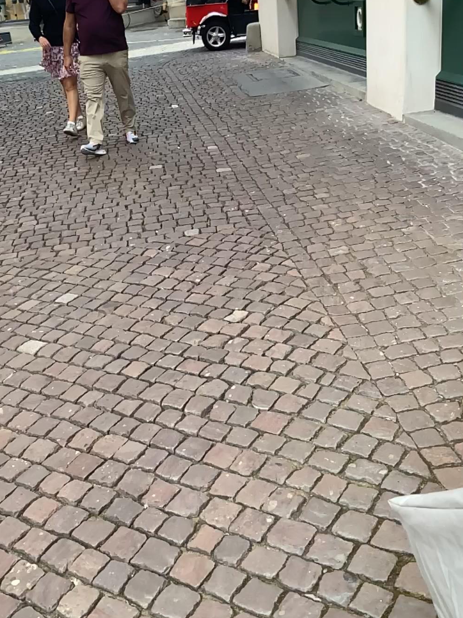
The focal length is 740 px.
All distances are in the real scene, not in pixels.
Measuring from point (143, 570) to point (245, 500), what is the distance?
0.37m

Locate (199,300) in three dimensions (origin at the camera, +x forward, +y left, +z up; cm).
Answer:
(351, 15, 4)

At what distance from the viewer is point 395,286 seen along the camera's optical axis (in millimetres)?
3393

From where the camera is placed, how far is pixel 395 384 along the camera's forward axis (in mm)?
2665

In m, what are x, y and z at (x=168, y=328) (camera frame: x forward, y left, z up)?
(3.28, 0.28, -0.09)

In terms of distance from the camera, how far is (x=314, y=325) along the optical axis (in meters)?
3.15

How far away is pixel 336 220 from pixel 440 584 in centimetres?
335

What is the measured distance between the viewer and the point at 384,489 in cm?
217

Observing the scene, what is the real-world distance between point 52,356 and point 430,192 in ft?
8.38

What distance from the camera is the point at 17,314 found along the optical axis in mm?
3637

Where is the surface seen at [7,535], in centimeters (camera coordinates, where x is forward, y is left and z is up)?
(218, 66, -67)

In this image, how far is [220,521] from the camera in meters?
2.14

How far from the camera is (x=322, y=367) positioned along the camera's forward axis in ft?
9.31

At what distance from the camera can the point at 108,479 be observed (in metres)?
2.38

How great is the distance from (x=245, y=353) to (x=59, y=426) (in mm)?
786

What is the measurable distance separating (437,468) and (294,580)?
0.59 m

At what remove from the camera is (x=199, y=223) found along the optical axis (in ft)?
14.9
